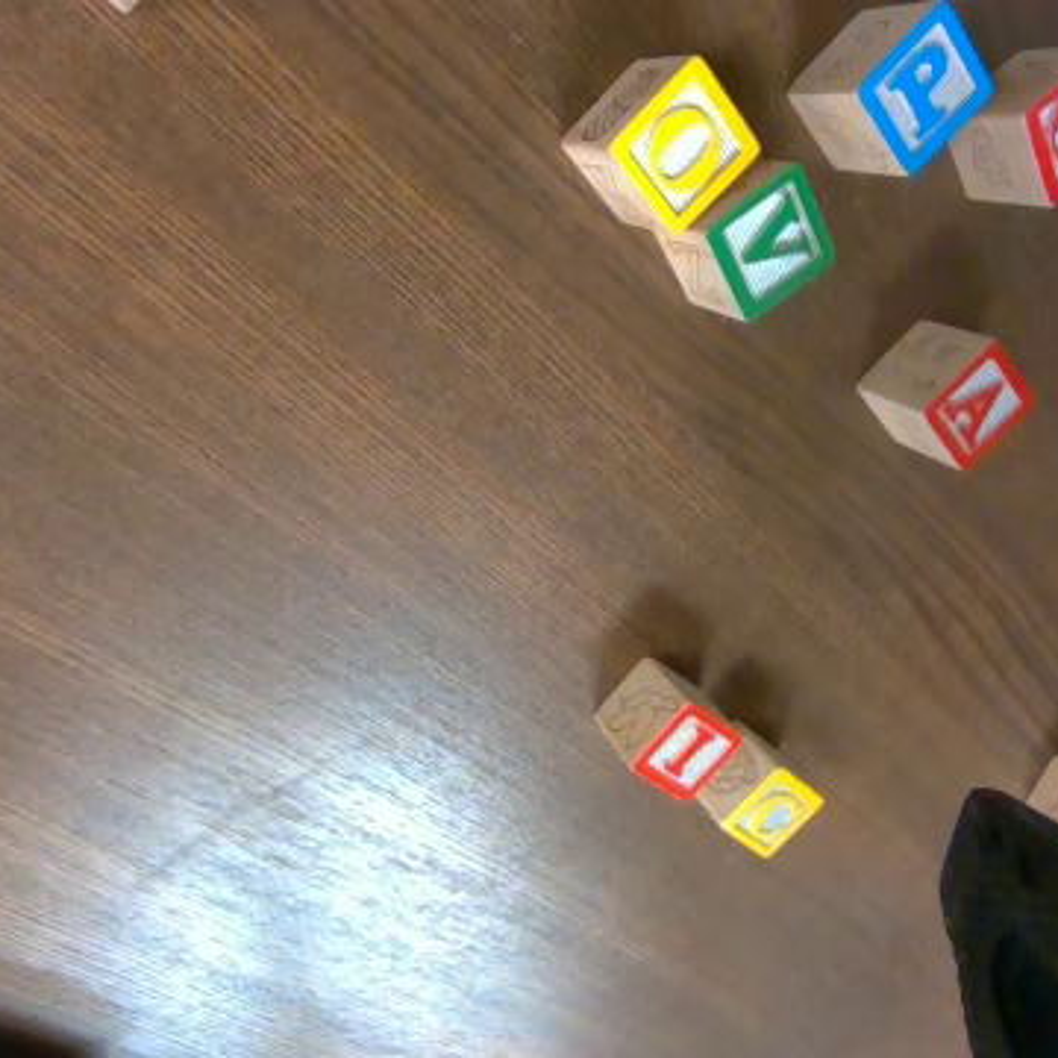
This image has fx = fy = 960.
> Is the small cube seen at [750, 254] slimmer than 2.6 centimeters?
no
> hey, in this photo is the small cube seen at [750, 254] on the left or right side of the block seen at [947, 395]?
left
